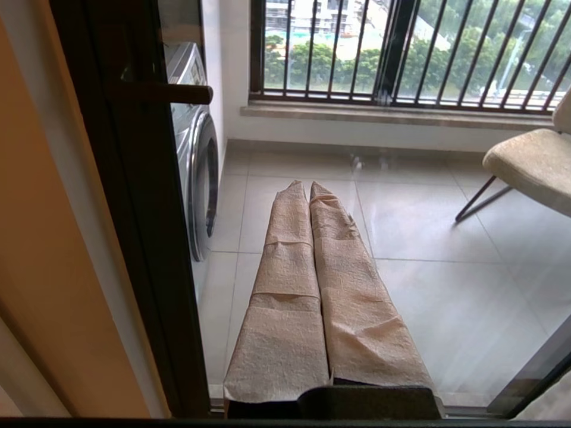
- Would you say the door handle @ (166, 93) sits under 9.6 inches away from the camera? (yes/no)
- no
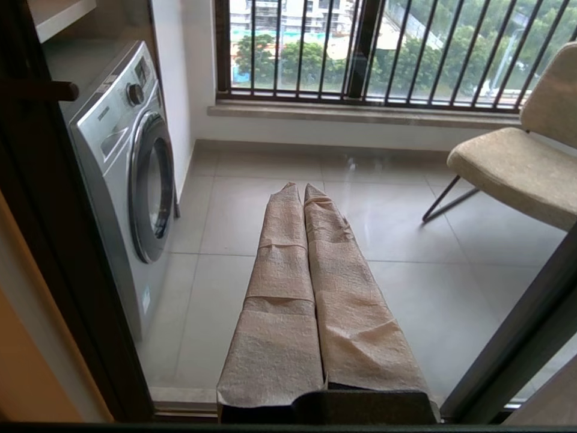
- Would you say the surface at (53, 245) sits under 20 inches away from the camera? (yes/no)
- no
